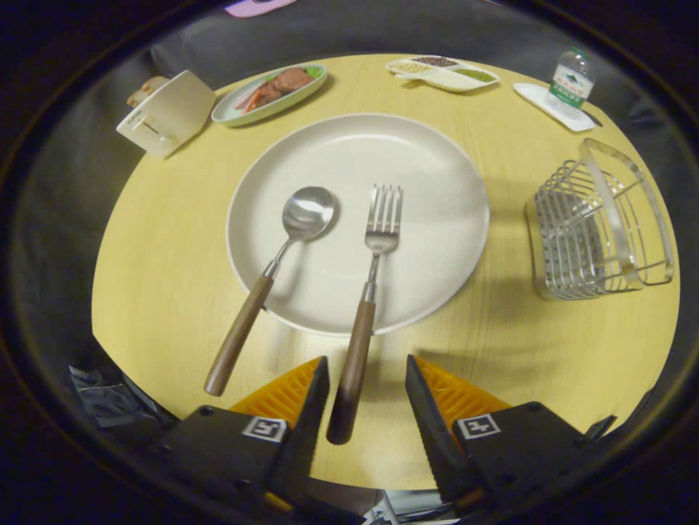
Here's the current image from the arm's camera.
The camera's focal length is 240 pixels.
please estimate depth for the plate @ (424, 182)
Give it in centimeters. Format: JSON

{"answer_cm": 18.5}

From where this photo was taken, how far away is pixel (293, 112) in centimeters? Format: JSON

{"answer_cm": 26.6}

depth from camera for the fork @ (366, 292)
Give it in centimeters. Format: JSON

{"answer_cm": 14.9}

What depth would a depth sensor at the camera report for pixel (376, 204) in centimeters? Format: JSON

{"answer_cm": 18.9}

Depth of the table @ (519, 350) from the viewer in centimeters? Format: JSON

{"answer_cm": 14.0}

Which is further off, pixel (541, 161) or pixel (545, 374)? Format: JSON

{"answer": "pixel (541, 161)"}

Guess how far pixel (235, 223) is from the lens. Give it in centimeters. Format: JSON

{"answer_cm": 19.1}

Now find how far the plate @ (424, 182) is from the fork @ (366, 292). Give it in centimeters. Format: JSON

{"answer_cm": 11.8}

